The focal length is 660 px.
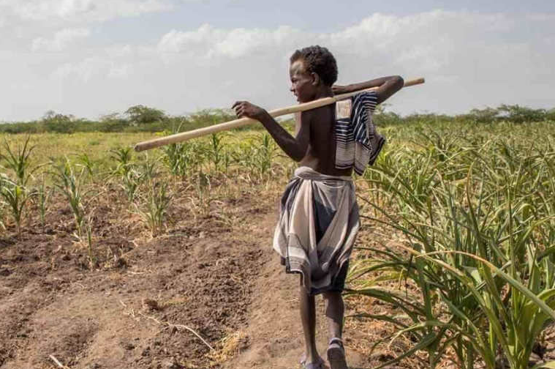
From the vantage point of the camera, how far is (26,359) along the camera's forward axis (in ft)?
10.4

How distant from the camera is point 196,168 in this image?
24.4 ft

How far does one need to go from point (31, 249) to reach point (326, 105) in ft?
9.82

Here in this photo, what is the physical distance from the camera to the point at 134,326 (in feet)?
11.2

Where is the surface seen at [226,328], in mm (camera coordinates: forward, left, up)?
(3463, 267, -751)

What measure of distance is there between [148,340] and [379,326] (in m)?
1.12

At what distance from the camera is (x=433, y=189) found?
2935 millimetres

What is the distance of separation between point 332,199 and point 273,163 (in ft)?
18.7

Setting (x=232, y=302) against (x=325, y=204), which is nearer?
(x=325, y=204)

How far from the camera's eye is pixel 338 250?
264cm

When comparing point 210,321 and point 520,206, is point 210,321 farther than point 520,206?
Yes

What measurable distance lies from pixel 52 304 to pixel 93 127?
2079cm

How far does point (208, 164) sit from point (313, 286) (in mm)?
5978

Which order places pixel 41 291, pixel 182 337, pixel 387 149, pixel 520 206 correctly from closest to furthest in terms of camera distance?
pixel 520 206
pixel 182 337
pixel 41 291
pixel 387 149

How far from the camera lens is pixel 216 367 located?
305 centimetres

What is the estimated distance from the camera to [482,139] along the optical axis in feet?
25.9

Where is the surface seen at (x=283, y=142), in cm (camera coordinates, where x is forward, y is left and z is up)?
(252, -2, 16)

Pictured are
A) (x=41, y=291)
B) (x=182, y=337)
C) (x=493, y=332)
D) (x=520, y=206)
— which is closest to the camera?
(x=493, y=332)

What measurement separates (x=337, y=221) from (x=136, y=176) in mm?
3673

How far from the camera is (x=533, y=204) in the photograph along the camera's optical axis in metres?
3.19

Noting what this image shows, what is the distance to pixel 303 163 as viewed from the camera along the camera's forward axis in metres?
2.76

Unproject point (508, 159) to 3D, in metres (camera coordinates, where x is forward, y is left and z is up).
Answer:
(4.25, -1.50, 0.16)

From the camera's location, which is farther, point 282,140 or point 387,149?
point 387,149
